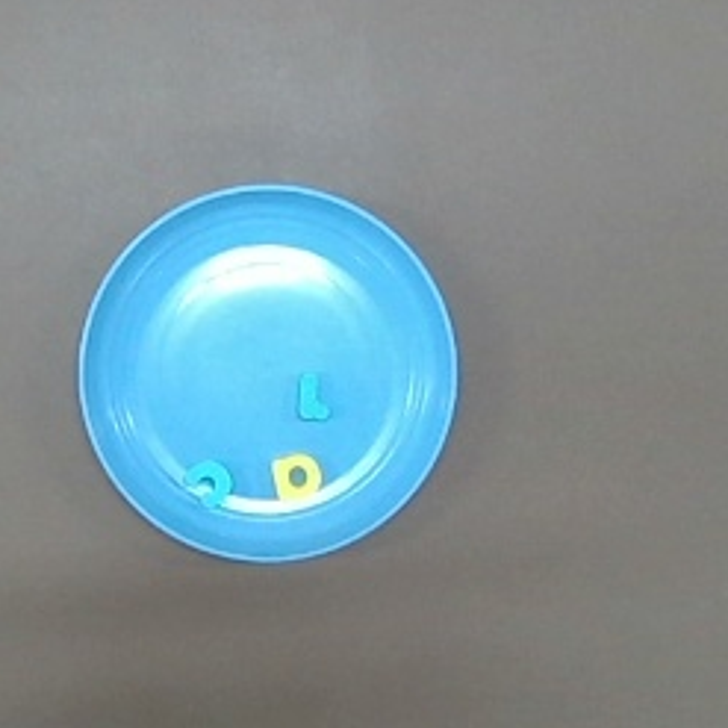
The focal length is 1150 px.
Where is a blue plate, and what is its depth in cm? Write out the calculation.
Position in the image: (175, 319)
Opposite edges: (78, 374), (458, 374)
Size in the image = 458 − 78 = 380 px
Real size ≈ 19.8 cm
Distance = focal length × real size ÷ size in the image = 1150 × 19.8 ÷ 380 = 59.9 cm
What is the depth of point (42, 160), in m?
0.605
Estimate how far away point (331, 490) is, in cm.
61.3
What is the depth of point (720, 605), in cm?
63.0
